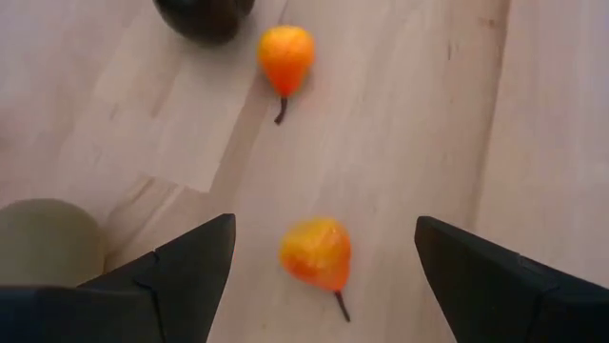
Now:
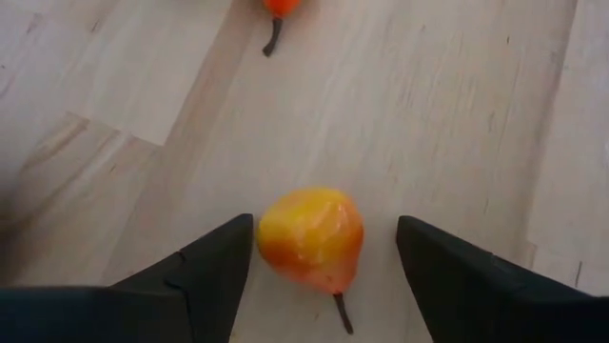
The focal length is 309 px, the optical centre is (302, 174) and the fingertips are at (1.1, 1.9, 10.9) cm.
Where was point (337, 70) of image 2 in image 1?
[329, 131]
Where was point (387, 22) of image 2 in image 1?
[364, 93]
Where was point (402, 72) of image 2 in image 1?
[376, 129]
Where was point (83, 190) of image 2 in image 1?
[153, 228]
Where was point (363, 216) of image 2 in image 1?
[351, 236]
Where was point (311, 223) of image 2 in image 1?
[315, 242]
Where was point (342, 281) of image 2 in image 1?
[339, 283]
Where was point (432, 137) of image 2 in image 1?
[401, 175]
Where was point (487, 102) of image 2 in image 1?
[440, 145]
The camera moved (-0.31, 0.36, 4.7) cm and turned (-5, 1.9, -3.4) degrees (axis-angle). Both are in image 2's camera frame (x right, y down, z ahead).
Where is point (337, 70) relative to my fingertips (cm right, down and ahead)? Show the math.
Same point in image 1: (329, 131)
Lens distortion: small
Without the rotation = (329, 131) rotated by (5, -1.9, 3.4) degrees = (322, 105)
Parallax in y = 105 − 70 = 35 px
Pixels from centre = 105 − 174 = -69 px
Depth = (focal length × move down − pixels from centre × move ahead) ÷ parallax = (309 × 0.36 − (-69) × 4.7) ÷ 35 = (111.24 − (-324.3)) ÷ 35 = 435.54 ÷ 35 = 12.4 cm
Right of the camera = (x − centre x) × depth ÷ focal length = (337 − 302) × 12.4 ÷ 309 = 1.4 cm
Down from the camera = (y − centre y) × depth ÷ focal length = (70 − 174) × 12.4 ÷ 309 = -4.2 cm
Offset = (right, down, depth) − fingertips = (1.4, -4.2, 12.4) − (1.1, 1.9, 10.9) = (0.3, -6.1, 1.5) cm
If I closed now, would that point be between the fingertips? no
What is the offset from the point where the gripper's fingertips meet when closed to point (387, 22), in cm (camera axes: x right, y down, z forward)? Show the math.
Same point in image 1: (364, 93)
Lens distortion: small
Without the rotation = (364, 93) rotated by (5, -1.9, 3.4) degrees = (361, 68)
Parallax in y = 68 − 22 = 46 px
Pixels from centre = 68 − 174 = -106 px
Depth = (focal length × move down − pixels from centre × move ahead) ÷ parallax = (309 × 0.36 − (-106) × 4.7) ÷ 46 = (111.24 − (-498.2)) ÷ 46 = 609.44 ÷ 46 = 13.2 cm
Right of the camera = (x − centre x) × depth ÷ focal length = (387 − 302) × 13.2 ÷ 309 = 3.6 cm
Down from the camera = (y − centre y) × depth ÷ focal length = (22 − 174) × 13.2 ÷ 309 = -6.5 cm
Offset = (right, down, depth) − fingertips = (3.6, -6.5, 13.2) − (1.1, 1.9, 10.9) = (2.5, -8.4, 2.3) cm
If I closed now, would that point be between the fingertips? no
